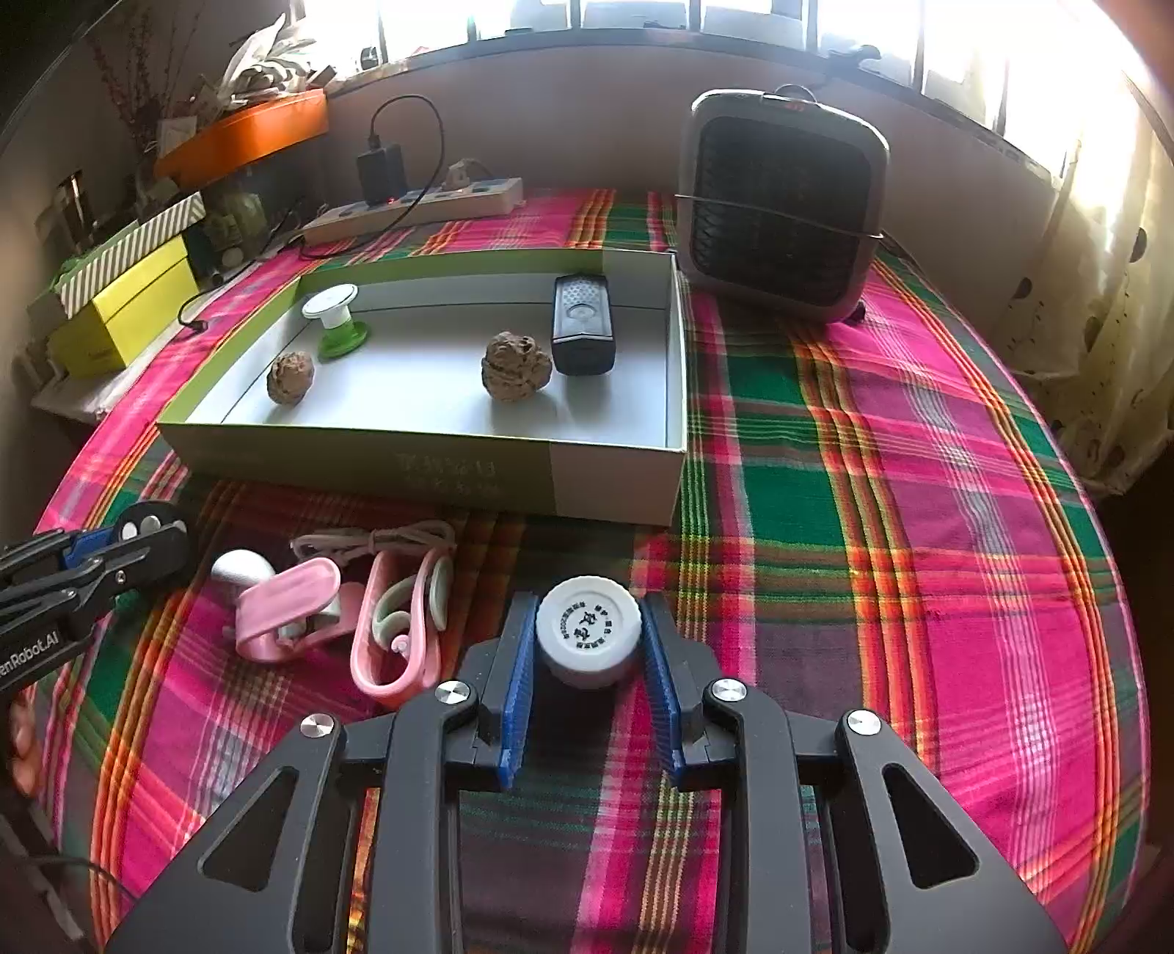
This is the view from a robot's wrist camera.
Question: Moving sideways at a steady speed, the green-and-white spool would exit the picture quickest by heading which way, right or left?
Answer: left

Question: Wedging a spacer between the grey fan heater and the white-capped jar, should it be placed just right or left of the white-capped jar in the image?
Answer: right

Question: Which side edge of the image is the green-and-white spool not nearer to than the grey fan heater, left or right?
Answer: right

Question: After exchanging the positions of the green-and-white spool and the pink clip, would the camera see the pink clip as the more distant of the two?
Answer: yes

Question: Ranking the objects by how close they appear to the image's bottom edge, closest first, does the pink clip rank above the black remote?
Answer: yes

Question: If the camera focused exactly on the pink clip, would the grey fan heater be blurred because it lies in front of the focus or behind the focus?
Answer: behind the focus

